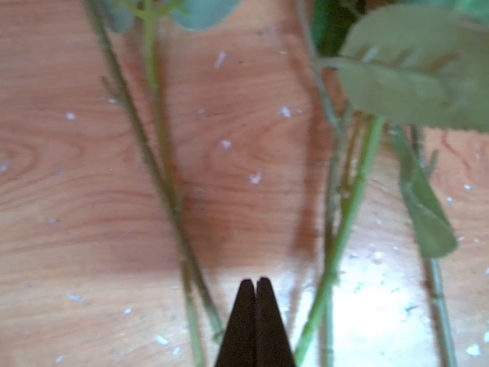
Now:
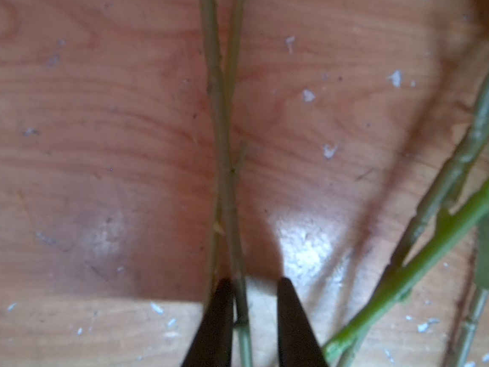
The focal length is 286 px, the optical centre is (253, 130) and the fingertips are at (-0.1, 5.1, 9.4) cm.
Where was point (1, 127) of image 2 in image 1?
[36, 223]
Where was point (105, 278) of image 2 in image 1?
[119, 322]
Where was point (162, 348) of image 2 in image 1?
out of view
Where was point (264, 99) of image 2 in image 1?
[196, 155]
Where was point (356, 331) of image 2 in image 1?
[314, 323]
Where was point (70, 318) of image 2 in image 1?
[101, 362]
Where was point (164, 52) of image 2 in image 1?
[123, 146]
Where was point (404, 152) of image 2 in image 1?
[314, 162]
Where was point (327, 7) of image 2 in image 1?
[219, 82]
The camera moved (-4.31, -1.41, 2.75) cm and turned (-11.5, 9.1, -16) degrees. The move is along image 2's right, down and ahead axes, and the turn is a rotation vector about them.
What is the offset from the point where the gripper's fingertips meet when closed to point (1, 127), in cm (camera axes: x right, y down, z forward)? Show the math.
Match in image 1: (36, 223)
Lens distortion: small
Without the rotation = (36, 223) rotated by (11.5, -9.1, 16) degrees = (-51, 96)
Parallax in x = -51 - 1 = -52 px
Pixels from centre = -51 - 253 = -304 px
Depth = (focal length * move right - pixels from centre * move ahead) / parallax = (286 * (-4.31) - (-304) * 2.75) / (-52) = (-1232.66 - (-836)) / (-52) = -396.66 / (-52) = 7.6 cm
Right of the camera = (x - centre x) * depth / focal length = (1 - 253) * 7.6 / 286 = -6.7 cm
Down from the camera = (y - centre y) * depth / focal length = (127 - 130) * 7.6 / 286 = -0.1 cm
Offset = (right, down, depth) - fingertips = (-6.7, -0.1, 7.6) - (-0.1, 5.1, 9.4) = (-6.6, -5.2, -1.8) cm
Would the fingertips close on that exact spot? no
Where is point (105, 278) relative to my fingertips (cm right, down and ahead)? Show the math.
Match in image 1: (119, 322)
Lens distortion: small
Without the rotation = (119, 322) rotated by (11.5, -9.1, 16) degrees = (34, 214)
Parallax in x = 34 - 105 = -71 px
Pixels from centre = 34 - 253 = -219 px
Depth = (focal length * move right - pixels from centre * move ahead) / parallax = (286 * (-4.31) - (-219) * 2.75) / (-71) = (-1232.66 - (-602.25)) / (-71) = -630.41 / (-71) = 8.9 cm
Right of the camera ≈ -4.6 cm
Down from the camera ≈ 4.3 cm
Offset = (right, down, depth) - fingertips = (-4.6, 4.3, 8.9) - (-0.1, 5.1, 9.4) = (-4.5, -0.8, -0.5) cm
Would the fingertips close on that exact spot? maybe
